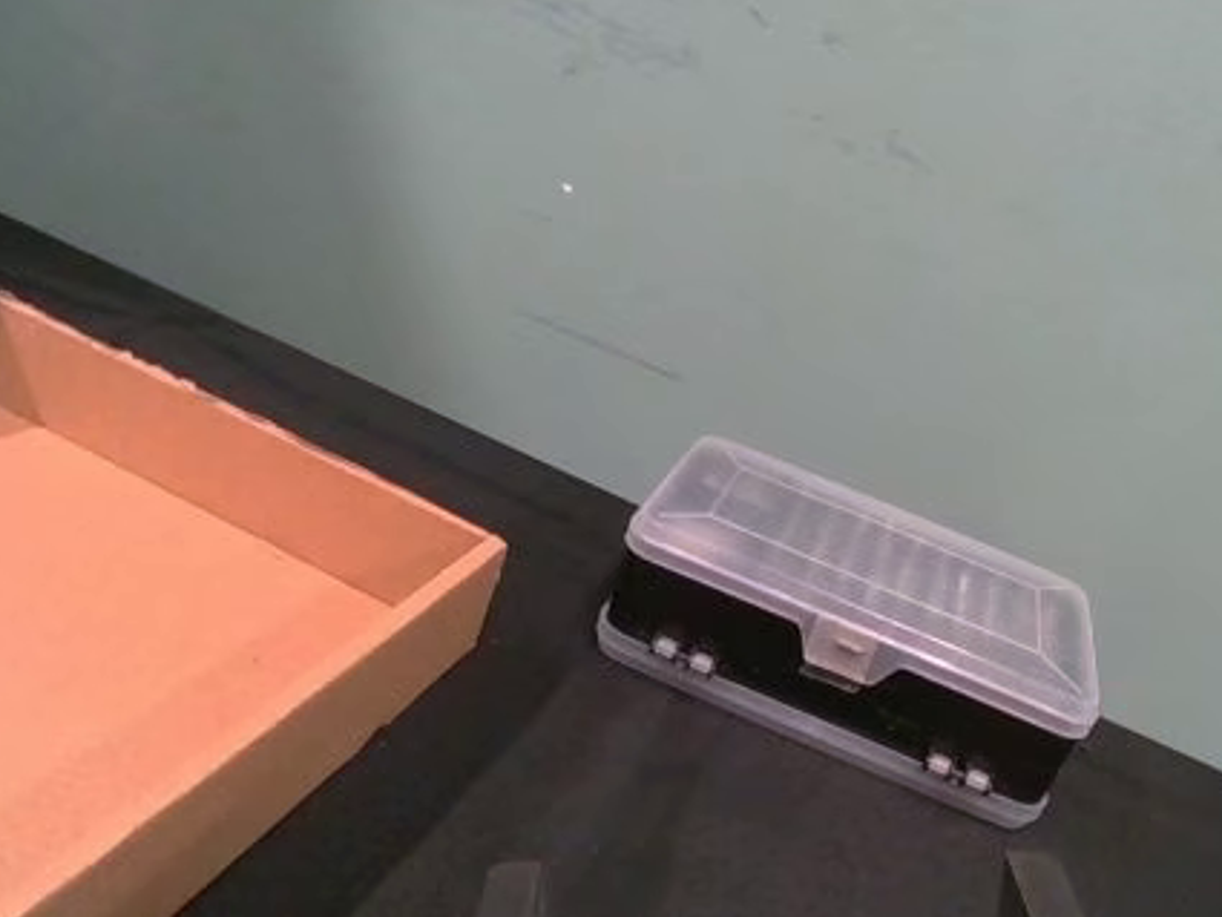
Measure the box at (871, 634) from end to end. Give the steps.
Physical size ≈ 15.1 cm
Edges: (630, 532), (1091, 727)
Size in the image = √((1091 - 630)² + (727 - 532)²) = 501 px
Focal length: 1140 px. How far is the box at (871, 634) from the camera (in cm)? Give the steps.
Distance from the camera = focal length · physical size / size in the image = 1140 · 15.1 / 501 = 34.4 cm
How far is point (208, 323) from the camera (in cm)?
48.1
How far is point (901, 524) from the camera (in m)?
0.406
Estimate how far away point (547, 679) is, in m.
0.350
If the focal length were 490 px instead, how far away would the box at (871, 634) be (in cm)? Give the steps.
Distance from the camera = focal length · physical size / size in the image = 490 · 15.1 / 501 = 14.8 cm
